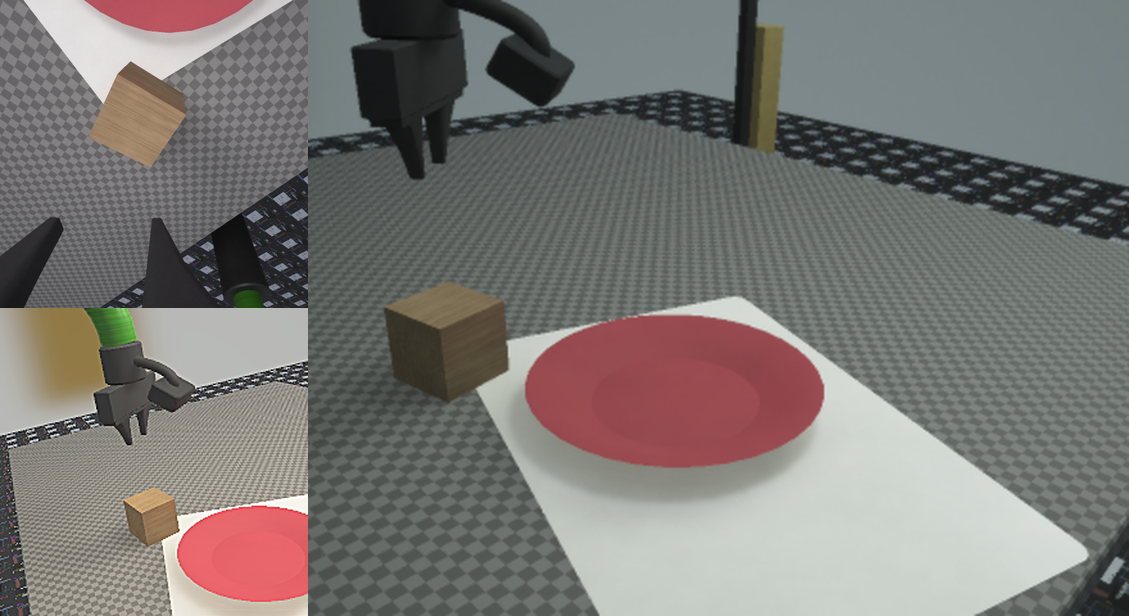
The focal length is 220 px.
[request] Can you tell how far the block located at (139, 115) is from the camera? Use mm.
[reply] The scene depth at the block located at (139, 115) is 181 mm.
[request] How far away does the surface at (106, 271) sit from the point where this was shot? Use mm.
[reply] The scene depth at the surface at (106, 271) is 414 mm.
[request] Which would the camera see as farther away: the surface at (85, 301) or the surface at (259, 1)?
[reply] Of the surface at (85, 301) and the surface at (259, 1), the one with the larger depth is the surface at (85, 301).
